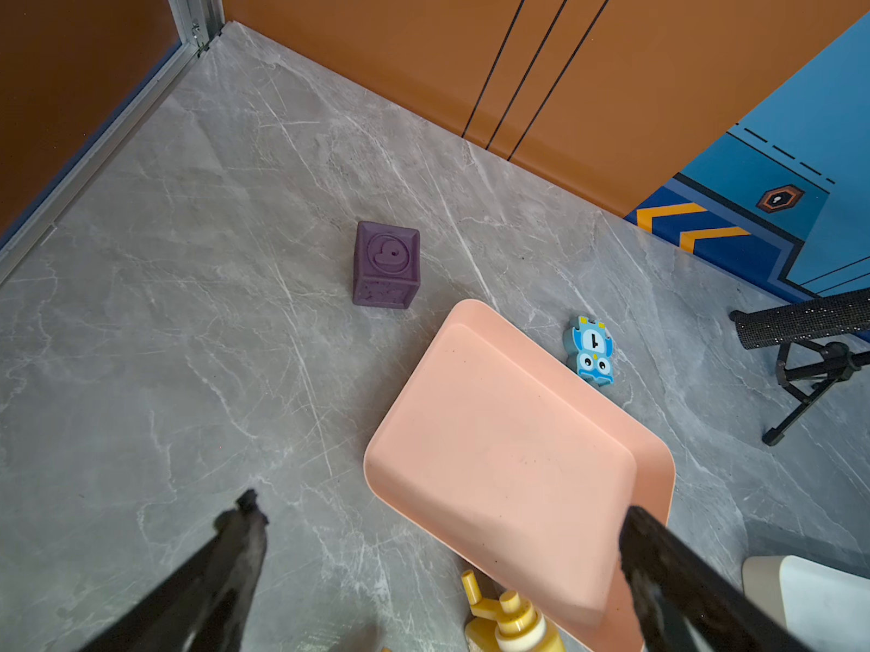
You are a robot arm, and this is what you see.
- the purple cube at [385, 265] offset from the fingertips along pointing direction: 243mm
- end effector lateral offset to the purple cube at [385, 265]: left by 54mm
